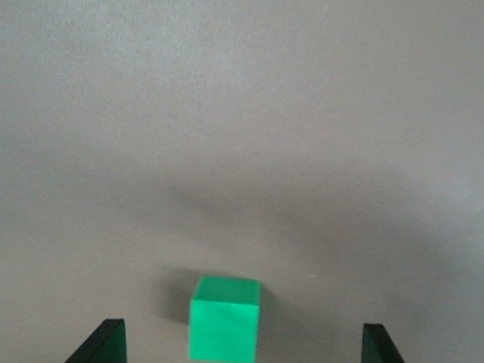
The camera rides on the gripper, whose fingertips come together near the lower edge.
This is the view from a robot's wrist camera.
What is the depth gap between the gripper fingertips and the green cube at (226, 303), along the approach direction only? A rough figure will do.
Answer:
Around 3 centimetres
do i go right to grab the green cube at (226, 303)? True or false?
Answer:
False
